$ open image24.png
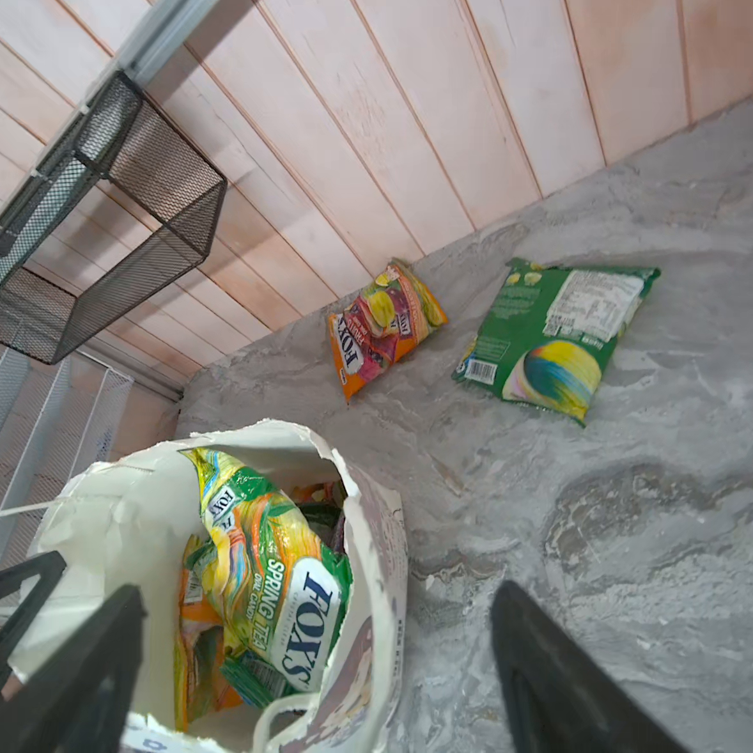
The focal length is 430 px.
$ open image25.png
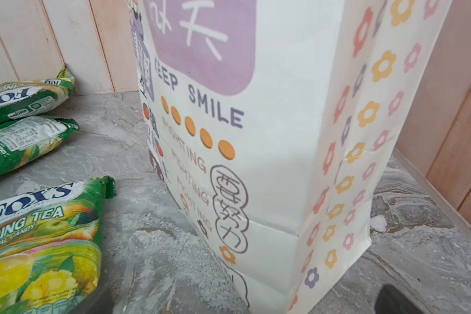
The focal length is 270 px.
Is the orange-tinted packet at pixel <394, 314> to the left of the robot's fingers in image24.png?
no

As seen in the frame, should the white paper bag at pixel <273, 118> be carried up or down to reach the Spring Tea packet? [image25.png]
down

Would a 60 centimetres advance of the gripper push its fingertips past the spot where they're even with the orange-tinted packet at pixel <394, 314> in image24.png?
yes

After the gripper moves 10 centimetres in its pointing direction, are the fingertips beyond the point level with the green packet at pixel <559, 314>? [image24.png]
no

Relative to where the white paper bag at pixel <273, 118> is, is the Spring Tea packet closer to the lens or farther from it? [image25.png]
farther

